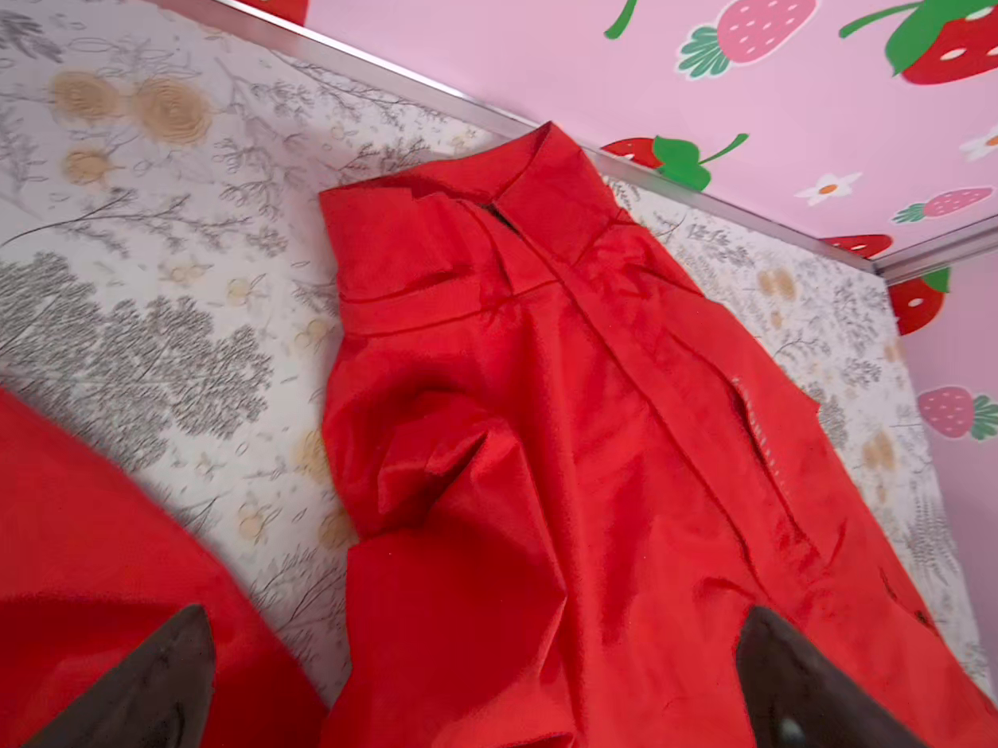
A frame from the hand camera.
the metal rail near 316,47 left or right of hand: Left.
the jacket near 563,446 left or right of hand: Right.
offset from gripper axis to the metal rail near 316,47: 11.5cm left / 7.6cm up.
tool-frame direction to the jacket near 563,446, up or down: Down.
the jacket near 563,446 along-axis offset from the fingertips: 17.2cm.
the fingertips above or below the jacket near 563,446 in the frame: Below.
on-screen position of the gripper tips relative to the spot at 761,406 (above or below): Below.
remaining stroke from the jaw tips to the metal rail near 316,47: 33.4cm.
